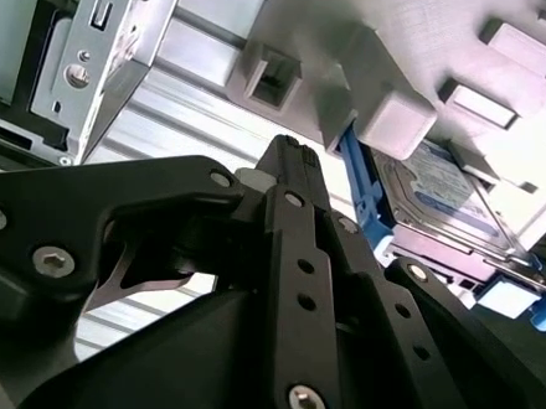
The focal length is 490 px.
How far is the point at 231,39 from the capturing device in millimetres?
346

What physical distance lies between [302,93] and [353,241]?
256 millimetres

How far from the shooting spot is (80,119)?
19.4 cm

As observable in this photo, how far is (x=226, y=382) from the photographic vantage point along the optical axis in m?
0.072

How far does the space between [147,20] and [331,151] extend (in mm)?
154

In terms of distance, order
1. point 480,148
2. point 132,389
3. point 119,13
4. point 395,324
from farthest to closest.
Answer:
point 480,148 → point 119,13 → point 395,324 → point 132,389

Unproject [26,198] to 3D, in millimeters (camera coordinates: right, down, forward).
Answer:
(-42, -1, 81)

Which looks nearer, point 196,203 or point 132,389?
point 132,389

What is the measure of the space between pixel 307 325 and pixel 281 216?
36 mm

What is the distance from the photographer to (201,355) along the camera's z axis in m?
0.074

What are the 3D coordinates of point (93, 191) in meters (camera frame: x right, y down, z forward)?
(-0.034, -0.002, 0.090)

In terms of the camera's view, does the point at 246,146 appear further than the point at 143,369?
Yes

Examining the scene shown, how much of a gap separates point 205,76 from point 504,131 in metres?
0.229

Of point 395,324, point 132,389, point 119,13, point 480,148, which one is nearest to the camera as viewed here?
point 132,389

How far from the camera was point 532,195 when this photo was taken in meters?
0.417

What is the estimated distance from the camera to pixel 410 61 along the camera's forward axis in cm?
34.7

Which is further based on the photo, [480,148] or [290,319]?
[480,148]

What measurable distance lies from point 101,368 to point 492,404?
2.94 inches

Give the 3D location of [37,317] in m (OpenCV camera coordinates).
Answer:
(-0.034, 0.016, 0.069)

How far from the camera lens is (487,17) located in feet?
1.085

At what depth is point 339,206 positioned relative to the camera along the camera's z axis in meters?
0.422

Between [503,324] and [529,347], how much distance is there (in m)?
0.154

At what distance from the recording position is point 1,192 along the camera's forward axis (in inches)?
3.11
